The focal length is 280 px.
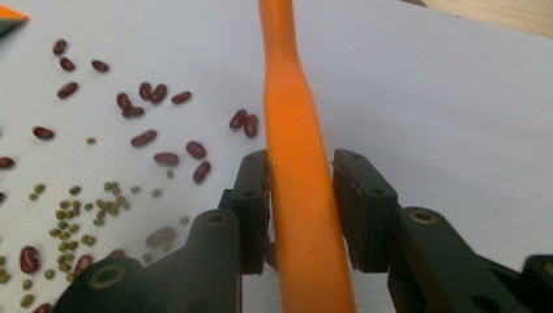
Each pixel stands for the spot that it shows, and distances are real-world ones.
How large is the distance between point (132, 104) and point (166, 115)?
0.096 ft

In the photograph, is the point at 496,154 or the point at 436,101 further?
the point at 436,101

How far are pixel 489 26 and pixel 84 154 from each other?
32.2 cm

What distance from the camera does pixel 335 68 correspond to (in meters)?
0.214

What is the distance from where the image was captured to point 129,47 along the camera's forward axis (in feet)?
0.768

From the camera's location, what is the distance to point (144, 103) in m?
0.206

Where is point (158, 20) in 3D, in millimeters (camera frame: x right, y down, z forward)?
(-103, -121, 249)

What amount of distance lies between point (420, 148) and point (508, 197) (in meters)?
0.054

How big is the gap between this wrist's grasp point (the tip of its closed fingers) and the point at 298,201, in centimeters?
3.0

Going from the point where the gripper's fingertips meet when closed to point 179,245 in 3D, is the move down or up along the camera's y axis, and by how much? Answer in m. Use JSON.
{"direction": "down", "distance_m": 0.042}

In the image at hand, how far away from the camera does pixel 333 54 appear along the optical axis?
8.69 inches

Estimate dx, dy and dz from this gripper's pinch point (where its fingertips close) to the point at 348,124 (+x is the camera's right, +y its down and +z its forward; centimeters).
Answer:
(4.1, -3.0, 7.8)

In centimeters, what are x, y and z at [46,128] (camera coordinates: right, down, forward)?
(-16.3, -2.0, 19.9)

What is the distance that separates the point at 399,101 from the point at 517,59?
10.1 cm

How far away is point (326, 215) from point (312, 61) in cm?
16.4

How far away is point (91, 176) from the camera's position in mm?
180

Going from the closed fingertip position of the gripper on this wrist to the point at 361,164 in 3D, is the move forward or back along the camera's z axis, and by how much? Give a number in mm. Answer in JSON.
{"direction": "back", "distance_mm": 21}

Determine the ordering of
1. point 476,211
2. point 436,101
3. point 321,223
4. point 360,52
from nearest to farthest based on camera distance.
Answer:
point 321,223, point 476,211, point 436,101, point 360,52

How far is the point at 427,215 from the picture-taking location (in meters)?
0.067

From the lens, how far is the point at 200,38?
0.771 feet

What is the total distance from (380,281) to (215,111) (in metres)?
0.146

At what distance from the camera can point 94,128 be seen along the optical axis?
19.8 cm

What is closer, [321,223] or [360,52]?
[321,223]

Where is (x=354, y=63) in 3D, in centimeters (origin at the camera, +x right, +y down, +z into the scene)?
(6.0, -7.2, 21.6)

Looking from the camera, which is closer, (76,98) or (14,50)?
(76,98)

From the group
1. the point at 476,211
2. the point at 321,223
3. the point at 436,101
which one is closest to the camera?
the point at 321,223

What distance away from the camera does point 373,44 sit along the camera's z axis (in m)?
0.223
